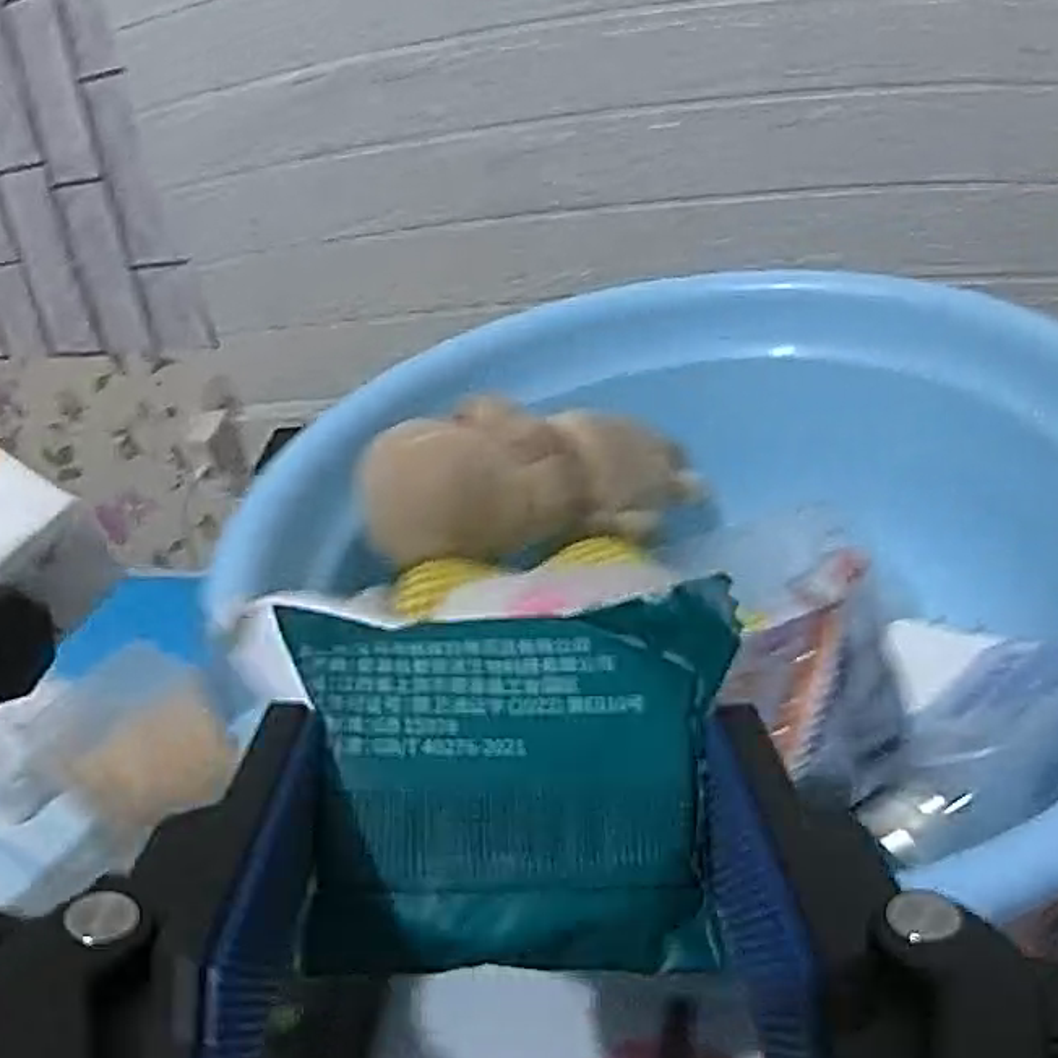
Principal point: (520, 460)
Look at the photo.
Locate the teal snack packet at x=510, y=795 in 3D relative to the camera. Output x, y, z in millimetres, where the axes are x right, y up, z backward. [0, -40, -117]
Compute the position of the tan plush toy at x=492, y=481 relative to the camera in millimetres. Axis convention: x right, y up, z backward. [-6, -4, -271]
